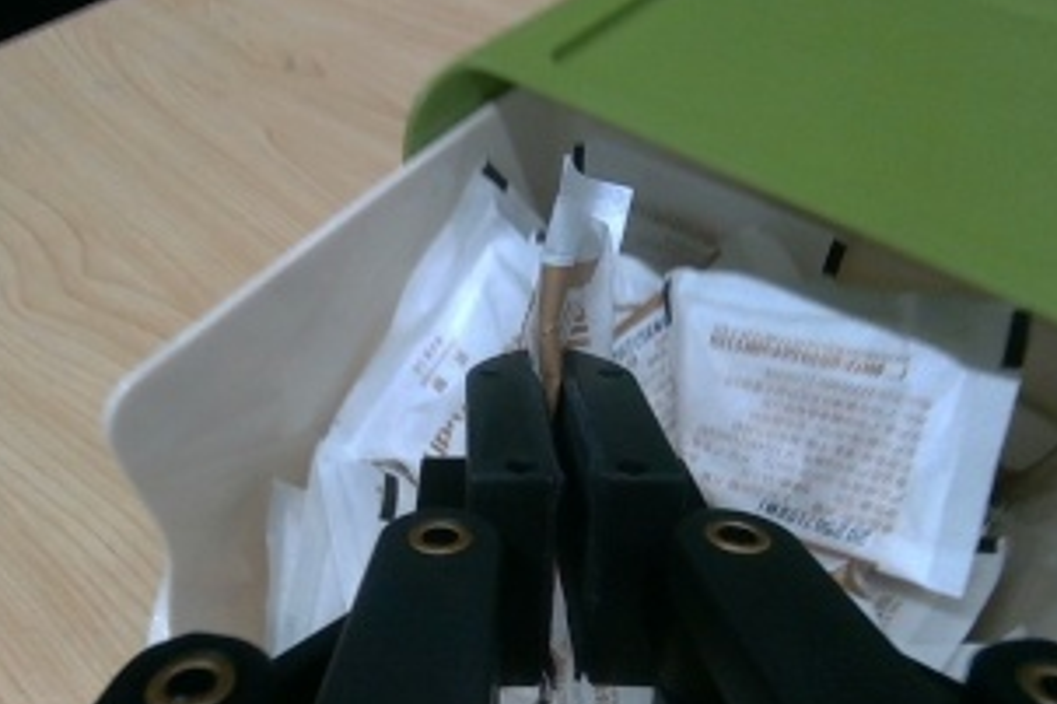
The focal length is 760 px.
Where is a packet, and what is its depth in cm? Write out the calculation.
Position in the image: (848, 387)
Edges: (821, 544), (849, 290)
Size in the image = sqrt((849 - 821)^2 + (544 - 290)^2) = 256 px
True size: about 4.8 cm
Depth = focal length * true size / size in the image = 760 * 4.8 / 256 = 14.2 cm
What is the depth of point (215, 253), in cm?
30.7
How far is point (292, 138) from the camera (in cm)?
35.6
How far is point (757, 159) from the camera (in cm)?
13.2
